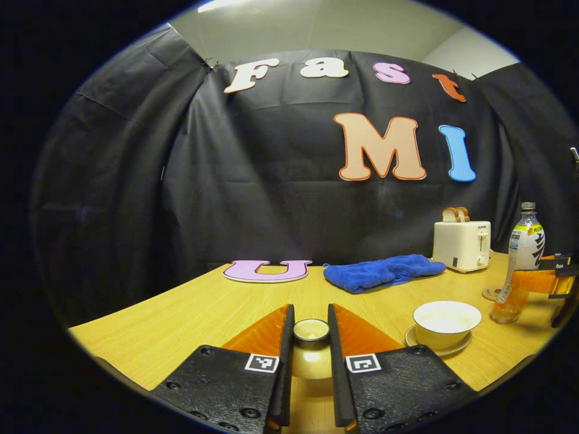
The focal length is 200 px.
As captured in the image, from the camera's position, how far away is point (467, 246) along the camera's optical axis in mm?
375

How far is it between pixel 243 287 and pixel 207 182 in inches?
21.81

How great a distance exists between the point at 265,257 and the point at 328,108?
2.558ft

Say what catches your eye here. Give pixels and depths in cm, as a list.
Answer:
- pale domed teacup lid (310, 343): 9.3 cm

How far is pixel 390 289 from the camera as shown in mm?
379

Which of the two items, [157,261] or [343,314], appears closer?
[343,314]

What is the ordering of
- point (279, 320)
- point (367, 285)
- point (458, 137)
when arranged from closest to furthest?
point (279, 320), point (367, 285), point (458, 137)

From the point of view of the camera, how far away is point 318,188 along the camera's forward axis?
734 millimetres

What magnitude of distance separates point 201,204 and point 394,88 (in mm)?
1123

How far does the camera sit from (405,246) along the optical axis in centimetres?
66.9

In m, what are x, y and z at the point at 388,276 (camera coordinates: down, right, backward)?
(0.163, 0.233, -0.398)

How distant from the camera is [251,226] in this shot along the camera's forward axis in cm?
77.4

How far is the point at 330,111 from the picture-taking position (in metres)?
0.715

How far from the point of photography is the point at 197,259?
75.6 cm

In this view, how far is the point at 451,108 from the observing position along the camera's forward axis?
23.51 inches

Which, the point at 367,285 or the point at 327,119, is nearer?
the point at 367,285

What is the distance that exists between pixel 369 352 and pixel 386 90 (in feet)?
3.556

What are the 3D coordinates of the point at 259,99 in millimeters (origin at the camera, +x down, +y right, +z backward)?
(-650, -170, -778)
